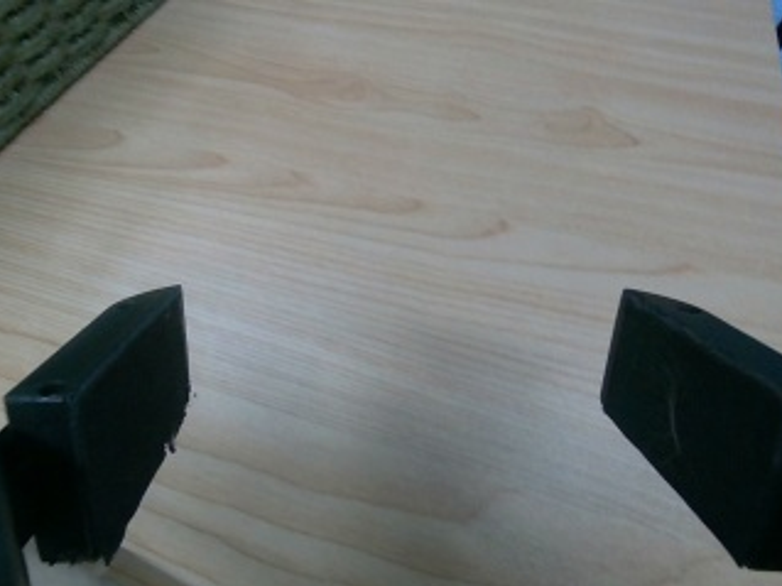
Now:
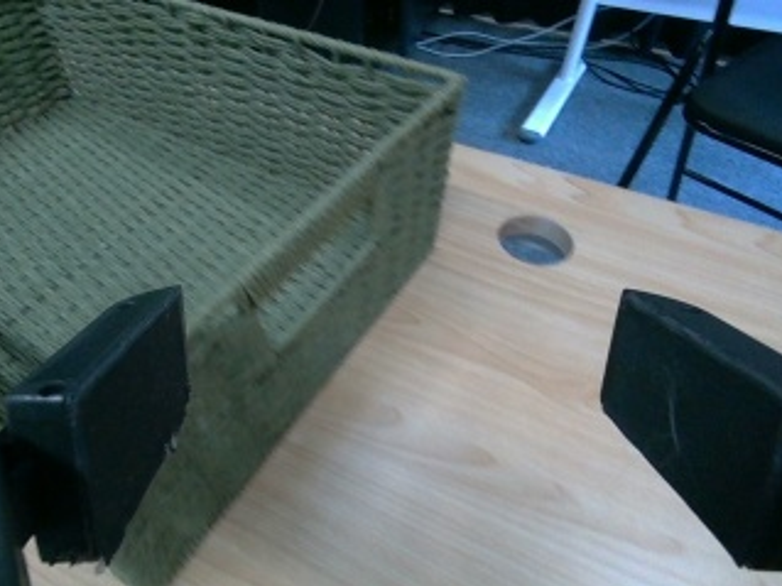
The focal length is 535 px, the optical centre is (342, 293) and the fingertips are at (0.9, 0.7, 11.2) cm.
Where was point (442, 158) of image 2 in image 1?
out of view
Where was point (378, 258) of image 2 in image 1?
out of view
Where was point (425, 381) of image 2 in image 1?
[156, 101]
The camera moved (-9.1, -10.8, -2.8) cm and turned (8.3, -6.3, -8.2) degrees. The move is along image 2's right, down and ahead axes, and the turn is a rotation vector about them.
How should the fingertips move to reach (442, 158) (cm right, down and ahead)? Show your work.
In image 1: out of view, so can't triangulate
Depth by eye ≈ 29.7 cm
Right of the camera = (x - centre x) · depth / focal length = (442 - 342) · 29.7 / 535 = 5.6 cm
Down from the camera = (y - centre y) · depth / focal length = (158 - 293) · 29.7 / 535 = -7.5 cm
From the fingertips = (right, down, depth) - fingertips = (5.6, -7.5, 29.7) - (0.9, 0.7, 11.2) = (4.7, -8.2, 18.5) cm
Between the fingers? no
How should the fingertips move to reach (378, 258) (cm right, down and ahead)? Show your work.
In image 1: out of view, so can't triangulate
Depth by eye ≈ 27.5 cm
Right of the camera = (x - centre x) · depth / focal length = (378 - 342) · 27.5 / 535 = 1.9 cm
Down from the camera = (y - centre y) · depth / focal length = (258 - 293) · 27.5 / 535 = -1.8 cm
From the fingertips = (right, down, depth) - fingertips = (1.9, -1.8, 27.5) - (0.9, 0.7, 11.2) = (1.0, -2.5, 16.3) cm
Between the fingers? no
